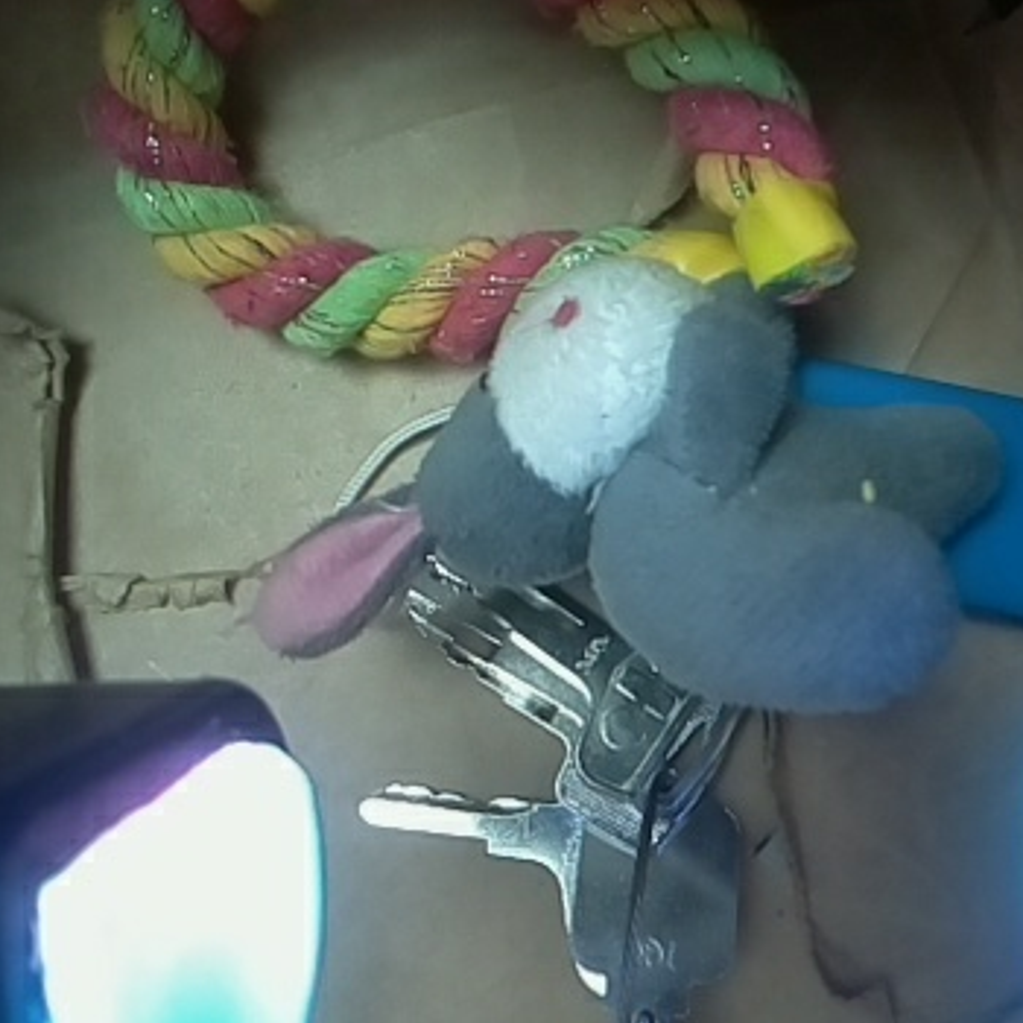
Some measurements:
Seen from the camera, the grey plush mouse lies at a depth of 9 centimeters.
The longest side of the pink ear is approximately 2 centimeters.
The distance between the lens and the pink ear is 11 centimeters.
